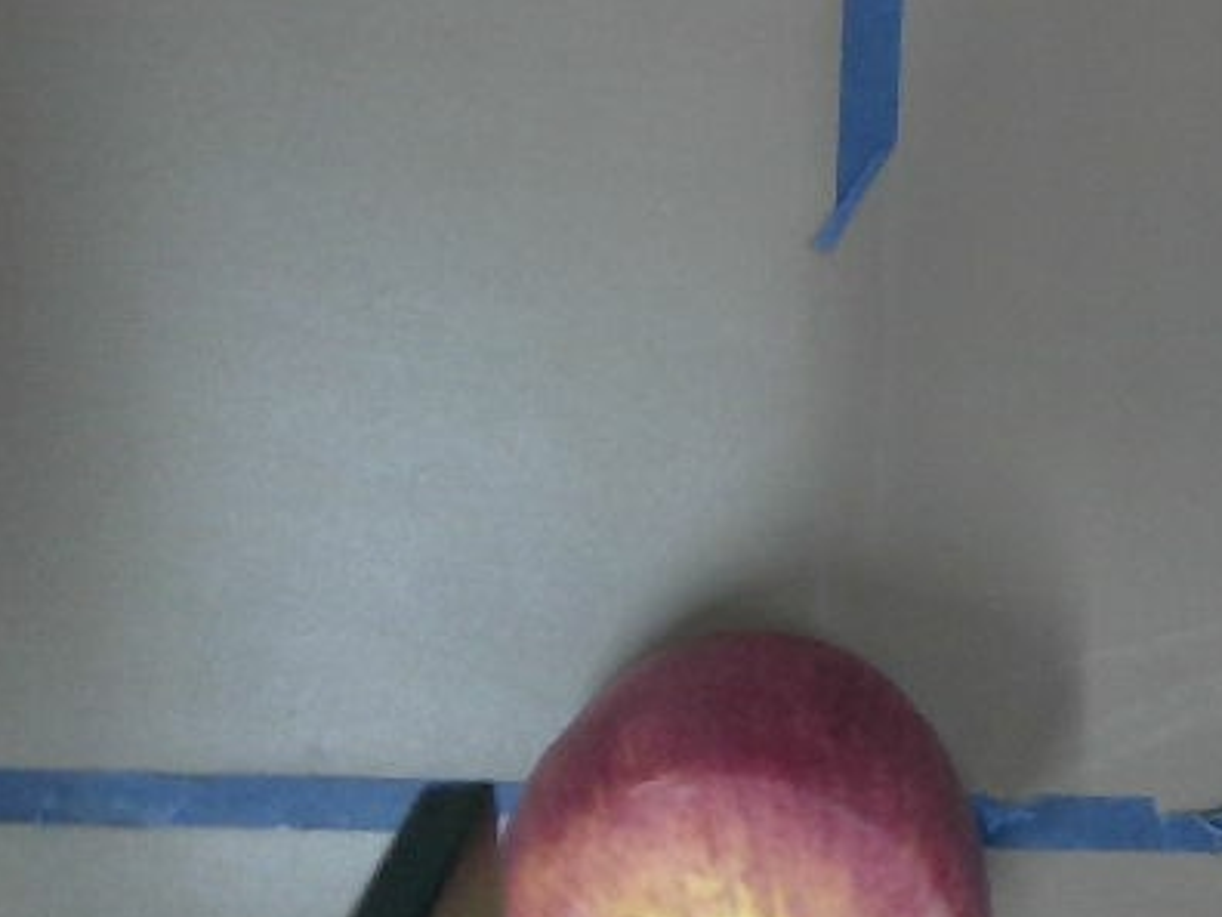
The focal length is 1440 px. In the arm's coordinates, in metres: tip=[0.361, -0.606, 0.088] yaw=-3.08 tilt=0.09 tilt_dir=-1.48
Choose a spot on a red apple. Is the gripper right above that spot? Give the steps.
Red apple: at (748, 850)
Spot straight below the gripper: (894, 615)
Offset right in the image ≈ -0.022 m
Offset up in the image ≈ -0.019 m
Image right, in the arm's axes = (cos(yaw), sin(yaw)) = (cos(-3.08), sin(-3.08)) = (-0.998, -0.062)
Image up, in the arm's axes = (-sin(yaw), cos(yaw)) = (0.062, -0.998)
Move = offset right × image right + offset up × image up = -0.022 × (-0.998, -0.062) + (-0.019) × (0.062, -0.998) = (0.021, 0.020) m
Goal = tip + move = (0.361, -0.606) + (0.021, 0.020) = (0.382, -0.586) m
Distance to move = √(0.021² + 0.020²) = 0.029 m
Lined up (within 0.02 m)? 0.029 ≥ 0.02, so no
